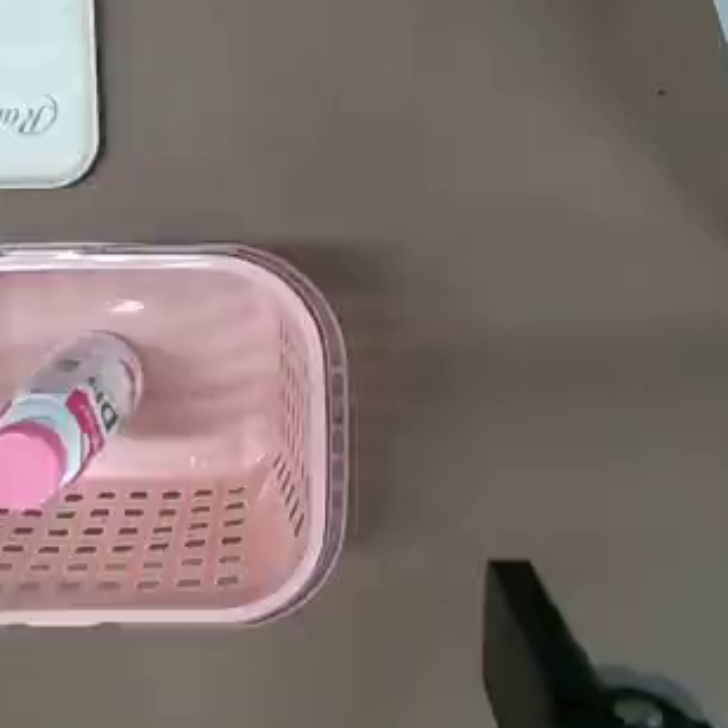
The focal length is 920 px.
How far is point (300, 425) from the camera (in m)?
0.517
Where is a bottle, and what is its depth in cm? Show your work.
Pixel: (74, 404)
Edge pixels: (20, 388), (95, 453)
Size in pixels = sqrt((95 - 20)^2 + (453 - 388)^2) = 99 px
Actual size: about 5.2 cm
Distance from the camera = focal length * actual size / size in pixels = 920 * 5.2 / 99 = 48.3 cm
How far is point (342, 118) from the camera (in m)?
0.612
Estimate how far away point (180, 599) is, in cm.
48.6
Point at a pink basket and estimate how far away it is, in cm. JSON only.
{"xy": [206, 521], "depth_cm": 57.5}
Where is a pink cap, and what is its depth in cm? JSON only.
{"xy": [22, 465], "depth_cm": 43.2}
